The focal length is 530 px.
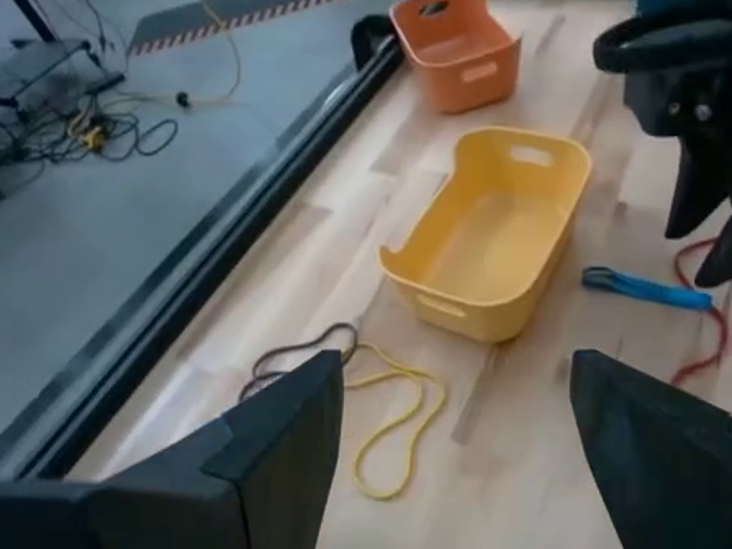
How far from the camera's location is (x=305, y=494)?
82 millimetres

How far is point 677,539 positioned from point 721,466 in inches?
0.63

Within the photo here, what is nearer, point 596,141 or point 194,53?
point 596,141

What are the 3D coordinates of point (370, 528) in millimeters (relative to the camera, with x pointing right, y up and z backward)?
(3, -141, -293)

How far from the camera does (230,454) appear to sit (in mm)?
66

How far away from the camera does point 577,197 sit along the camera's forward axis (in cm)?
32.8

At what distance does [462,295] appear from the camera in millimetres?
371

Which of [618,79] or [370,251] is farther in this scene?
[618,79]

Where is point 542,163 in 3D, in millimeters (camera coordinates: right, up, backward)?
(132, 83, -384)

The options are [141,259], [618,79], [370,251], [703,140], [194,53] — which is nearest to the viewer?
[703,140]

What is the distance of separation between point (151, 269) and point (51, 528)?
1930 mm

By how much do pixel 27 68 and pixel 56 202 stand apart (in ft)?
3.670

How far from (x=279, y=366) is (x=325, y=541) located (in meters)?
0.125

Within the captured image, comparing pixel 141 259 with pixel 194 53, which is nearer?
pixel 141 259

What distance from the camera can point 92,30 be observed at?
3231 mm

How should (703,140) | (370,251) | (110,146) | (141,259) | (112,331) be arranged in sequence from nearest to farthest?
(703,140) → (370,251) → (112,331) → (141,259) → (110,146)

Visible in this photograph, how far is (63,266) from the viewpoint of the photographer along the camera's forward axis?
1.973 m

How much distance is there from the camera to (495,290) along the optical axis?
36.6cm

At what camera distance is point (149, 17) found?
3.303 meters

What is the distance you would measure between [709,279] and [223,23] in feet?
10.460

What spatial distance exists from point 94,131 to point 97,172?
0.303m

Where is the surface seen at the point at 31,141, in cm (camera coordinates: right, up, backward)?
(-157.7, 62.9, -264.3)

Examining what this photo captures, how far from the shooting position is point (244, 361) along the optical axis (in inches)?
15.35
